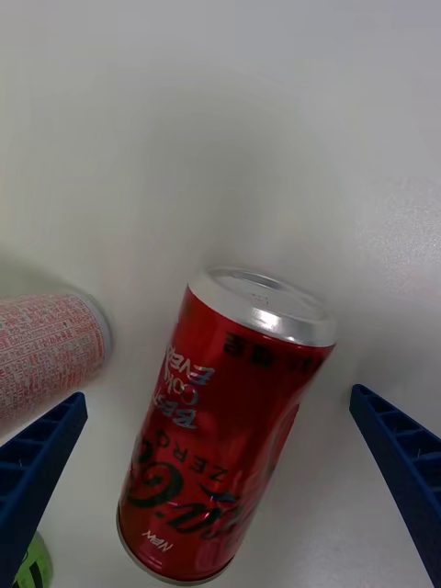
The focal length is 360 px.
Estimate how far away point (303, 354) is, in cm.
9.9
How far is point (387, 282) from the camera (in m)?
0.132
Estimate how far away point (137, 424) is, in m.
0.182
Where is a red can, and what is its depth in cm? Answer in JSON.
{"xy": [225, 433], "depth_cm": 10.5}
